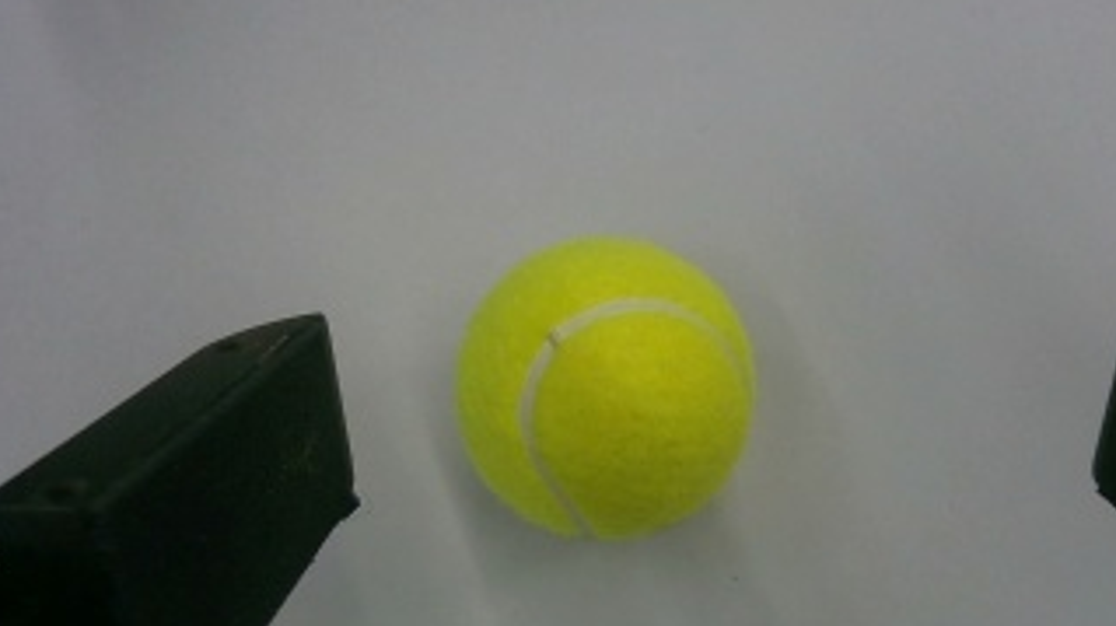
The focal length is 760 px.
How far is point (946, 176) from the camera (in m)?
0.243
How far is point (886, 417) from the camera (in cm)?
20.9
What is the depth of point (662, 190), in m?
0.234
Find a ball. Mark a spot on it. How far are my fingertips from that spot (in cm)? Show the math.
Where the fingertips would meet: pixel (727, 397), depth ≈ 11.2 cm
Ball: pixel (606, 386), depth ≈ 14.1 cm
Ahead = object depth − fingertip depth = 14.1 − 11.2 = 2.9 cm
Right of the fingertips ≈ -2.0 cm
Down from the fingertips ≈ 0.0 cm
Distance = √(ahead² + right² + down²) = √(2.9² + (-2.0)² + 0.0²) = 3.5 cm
